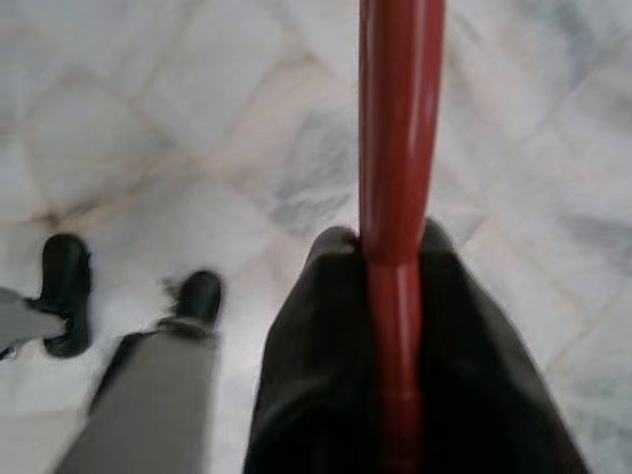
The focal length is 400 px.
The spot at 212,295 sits 61.1 cm from the camera.
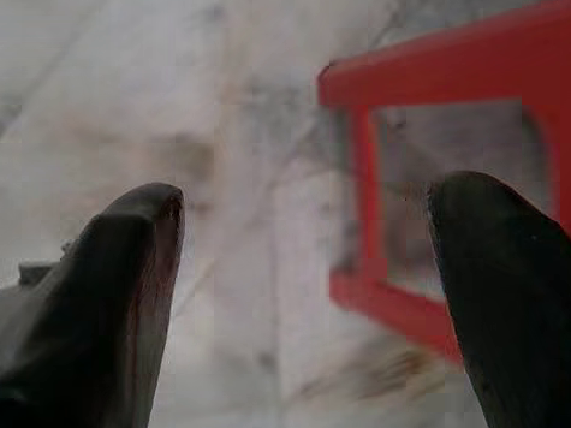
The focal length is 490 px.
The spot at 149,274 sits 7.2 cm from the camera.
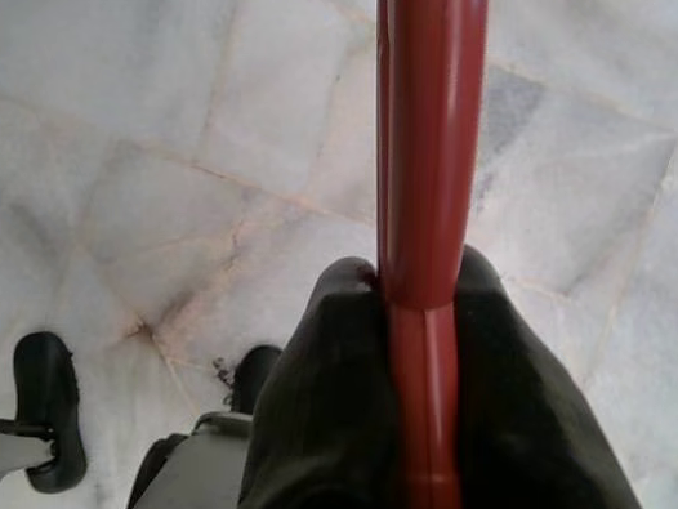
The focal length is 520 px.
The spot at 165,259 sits 63.8 cm from the camera.
